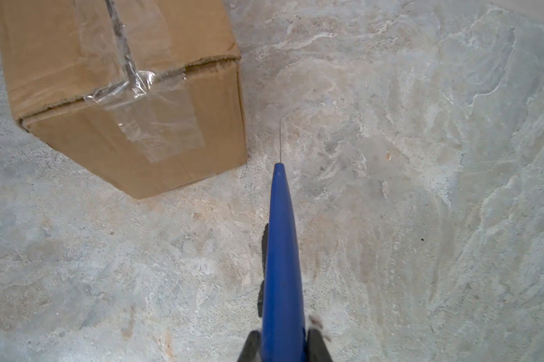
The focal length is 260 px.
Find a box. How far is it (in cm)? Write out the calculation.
Position in the image: (120, 49)
Opposite edges: (6, 81), (234, 40)
Apparent size = sqrt((234 - 6)^2 + (81 - 40)^2) = 232 px
Actual size ≈ 12.2 cm
Depth = focal length * actual size / apparent size = 260 * 12.2 / 232 = 13.7 cm
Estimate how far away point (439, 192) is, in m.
0.324
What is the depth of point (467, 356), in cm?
27.9
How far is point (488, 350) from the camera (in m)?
0.282
